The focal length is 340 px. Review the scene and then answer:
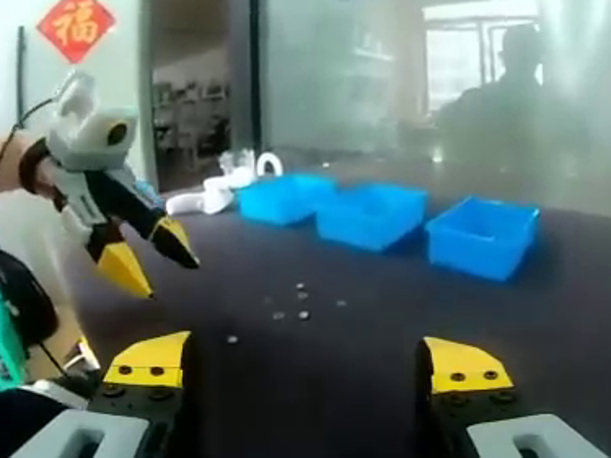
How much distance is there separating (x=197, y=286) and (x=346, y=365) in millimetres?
207

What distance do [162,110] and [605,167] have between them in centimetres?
187.3

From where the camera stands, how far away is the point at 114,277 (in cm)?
23.4

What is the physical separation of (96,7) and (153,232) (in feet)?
5.817

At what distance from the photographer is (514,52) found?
1.697ft

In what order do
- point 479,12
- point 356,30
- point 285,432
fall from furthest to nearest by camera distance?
point 356,30 > point 479,12 > point 285,432

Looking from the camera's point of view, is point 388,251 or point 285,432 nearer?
point 285,432

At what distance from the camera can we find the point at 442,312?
0.313 metres

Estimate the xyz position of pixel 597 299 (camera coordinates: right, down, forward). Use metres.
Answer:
(0.308, 0.090, 0.267)

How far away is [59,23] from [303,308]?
6.112ft

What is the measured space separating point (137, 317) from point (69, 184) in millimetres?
154

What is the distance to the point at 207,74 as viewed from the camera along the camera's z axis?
131.5 cm

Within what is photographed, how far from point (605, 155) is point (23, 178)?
86.7cm

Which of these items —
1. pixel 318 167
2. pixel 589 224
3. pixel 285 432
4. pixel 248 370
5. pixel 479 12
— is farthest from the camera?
pixel 318 167

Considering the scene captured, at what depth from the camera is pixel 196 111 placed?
1452 mm

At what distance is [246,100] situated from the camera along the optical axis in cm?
105.1

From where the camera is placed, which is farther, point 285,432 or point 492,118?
point 492,118

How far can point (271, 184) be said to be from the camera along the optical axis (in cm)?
69.1

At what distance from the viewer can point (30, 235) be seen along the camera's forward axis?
139.7 cm

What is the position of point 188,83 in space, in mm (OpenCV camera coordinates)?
(-552, -657, 1434)

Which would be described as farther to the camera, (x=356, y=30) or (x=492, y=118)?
(x=356, y=30)

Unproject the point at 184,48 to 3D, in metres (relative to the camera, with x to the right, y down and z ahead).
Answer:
(-0.570, -0.819, 1.370)

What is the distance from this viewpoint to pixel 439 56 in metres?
0.629
